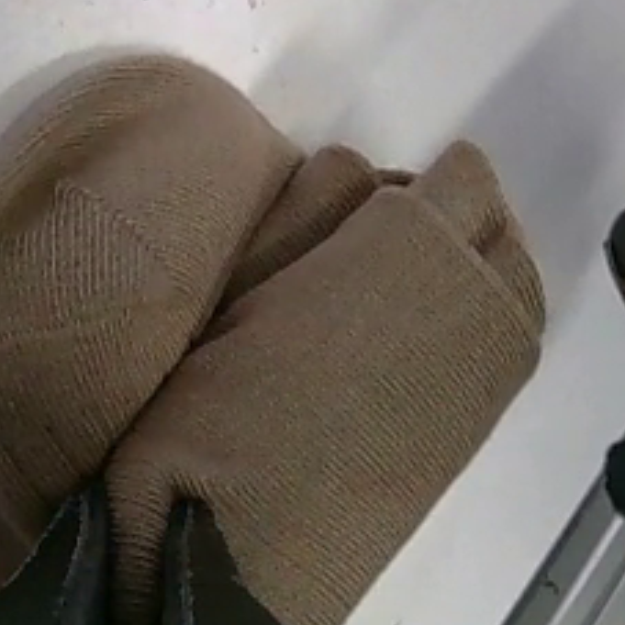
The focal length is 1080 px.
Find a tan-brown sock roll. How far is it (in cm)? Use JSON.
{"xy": [342, 386], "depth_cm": 14.5}
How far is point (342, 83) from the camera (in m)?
0.192
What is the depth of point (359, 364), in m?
0.145
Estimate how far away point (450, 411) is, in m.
0.150
